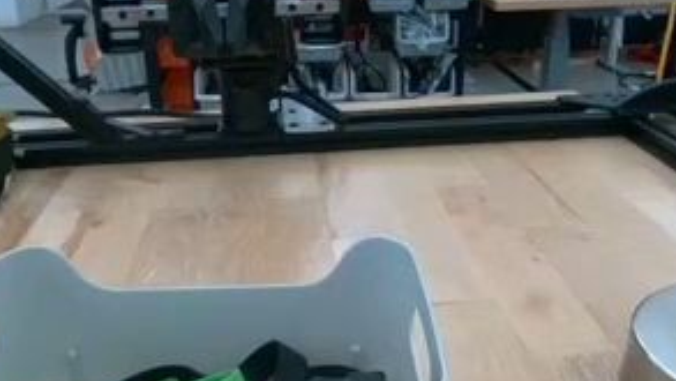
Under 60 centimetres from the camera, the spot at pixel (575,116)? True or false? False.
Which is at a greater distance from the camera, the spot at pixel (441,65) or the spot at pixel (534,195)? The spot at pixel (441,65) is farther.
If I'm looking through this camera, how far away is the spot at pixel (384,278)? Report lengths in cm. Close to 33.9 centimetres.
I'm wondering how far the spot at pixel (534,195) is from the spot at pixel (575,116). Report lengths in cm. The distance is about 17.1 centimetres.
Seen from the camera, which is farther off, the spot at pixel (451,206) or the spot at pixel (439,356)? Farther: the spot at pixel (451,206)
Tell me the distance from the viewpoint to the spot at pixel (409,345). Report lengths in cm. 31.6 centimetres or so.
